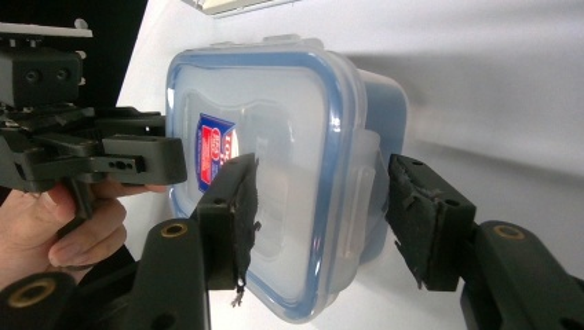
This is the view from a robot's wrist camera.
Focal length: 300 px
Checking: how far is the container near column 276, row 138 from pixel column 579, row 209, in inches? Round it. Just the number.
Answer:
4
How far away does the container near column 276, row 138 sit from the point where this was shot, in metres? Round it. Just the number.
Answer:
0.09
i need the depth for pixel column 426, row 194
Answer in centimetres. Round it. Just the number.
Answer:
7
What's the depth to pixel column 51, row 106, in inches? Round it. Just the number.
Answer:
7
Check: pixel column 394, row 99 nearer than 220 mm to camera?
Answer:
yep
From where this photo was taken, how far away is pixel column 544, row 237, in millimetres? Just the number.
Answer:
95
